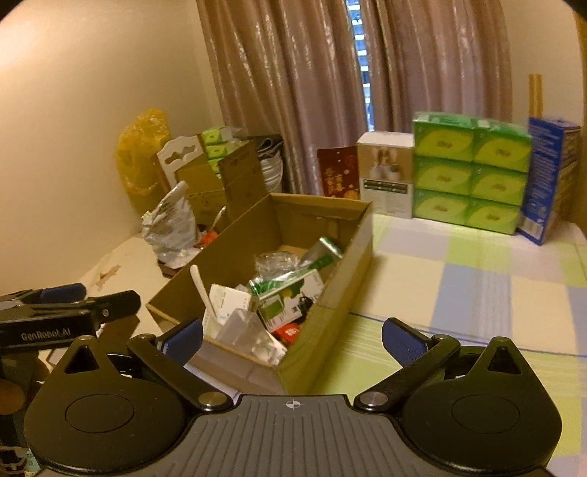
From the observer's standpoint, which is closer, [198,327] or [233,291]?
[198,327]

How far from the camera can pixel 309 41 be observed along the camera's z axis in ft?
3.908

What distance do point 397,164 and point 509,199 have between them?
27.0cm

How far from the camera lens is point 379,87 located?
3.851 ft

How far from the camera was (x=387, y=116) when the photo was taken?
1.263 meters

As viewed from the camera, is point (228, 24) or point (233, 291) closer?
point (233, 291)

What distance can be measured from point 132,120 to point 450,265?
5.535ft

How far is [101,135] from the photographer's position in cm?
113.3

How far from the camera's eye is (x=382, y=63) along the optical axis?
3.578 feet

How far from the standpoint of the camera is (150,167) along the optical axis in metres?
1.259

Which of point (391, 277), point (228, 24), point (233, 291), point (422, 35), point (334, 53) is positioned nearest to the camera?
point (233, 291)

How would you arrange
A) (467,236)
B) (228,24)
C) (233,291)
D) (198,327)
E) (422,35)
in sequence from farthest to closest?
(228,24)
(422,35)
(467,236)
(233,291)
(198,327)

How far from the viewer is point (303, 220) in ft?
1.751

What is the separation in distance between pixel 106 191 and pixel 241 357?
1496mm

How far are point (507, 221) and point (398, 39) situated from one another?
1141mm

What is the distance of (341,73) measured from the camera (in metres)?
1.250

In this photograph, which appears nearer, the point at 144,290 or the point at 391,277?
the point at 391,277

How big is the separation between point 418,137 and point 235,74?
5.175 ft

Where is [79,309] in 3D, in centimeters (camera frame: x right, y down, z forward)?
(-12.9, 3.4, 12.6)

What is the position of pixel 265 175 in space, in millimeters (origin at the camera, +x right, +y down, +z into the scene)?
(-159, -441, 1516)

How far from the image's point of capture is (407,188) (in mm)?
569

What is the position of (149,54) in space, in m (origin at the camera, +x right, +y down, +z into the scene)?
(-0.894, -1.241, 1.192)

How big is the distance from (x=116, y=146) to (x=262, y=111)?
949mm
